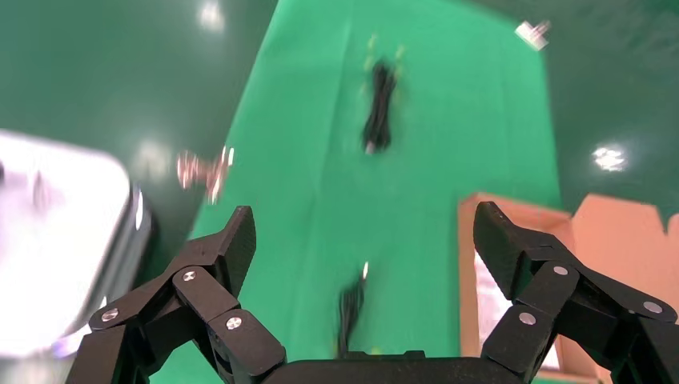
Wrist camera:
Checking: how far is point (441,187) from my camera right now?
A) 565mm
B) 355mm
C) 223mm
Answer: A
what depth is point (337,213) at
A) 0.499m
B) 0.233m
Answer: A
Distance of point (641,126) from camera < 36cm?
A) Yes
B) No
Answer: B
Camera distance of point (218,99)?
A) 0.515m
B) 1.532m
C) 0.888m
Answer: A
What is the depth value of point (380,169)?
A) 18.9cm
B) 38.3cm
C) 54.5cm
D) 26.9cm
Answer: C
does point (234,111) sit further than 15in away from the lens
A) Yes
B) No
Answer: A
